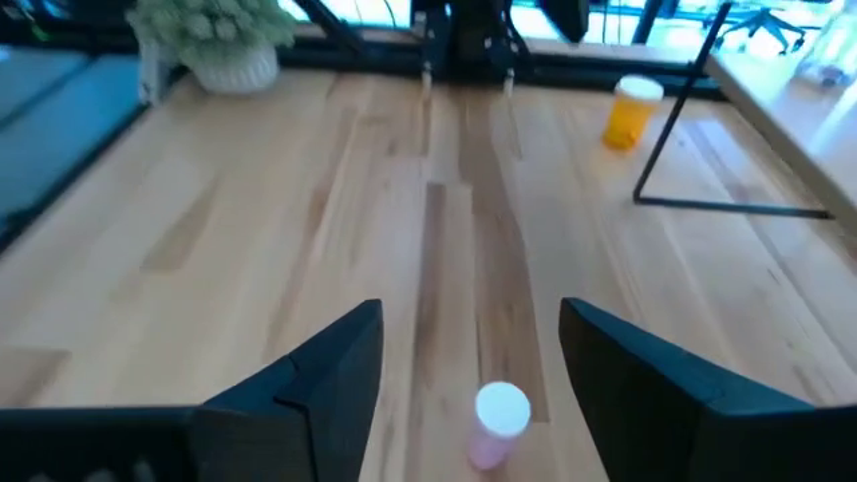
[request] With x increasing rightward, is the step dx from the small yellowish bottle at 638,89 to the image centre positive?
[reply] No.
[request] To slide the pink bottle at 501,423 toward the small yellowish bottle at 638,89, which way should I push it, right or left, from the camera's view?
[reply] Right.
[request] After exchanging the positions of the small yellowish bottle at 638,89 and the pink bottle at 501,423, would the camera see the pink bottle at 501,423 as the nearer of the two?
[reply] No.
